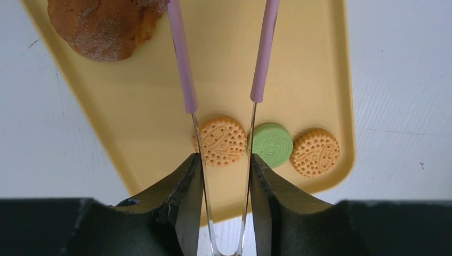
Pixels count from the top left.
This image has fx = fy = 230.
approach-axis distance from the gripper tips to the yellow tray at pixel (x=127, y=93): 2.7 inches.
the yellow tray lateral offset from jaws: 3.4 inches to the left.
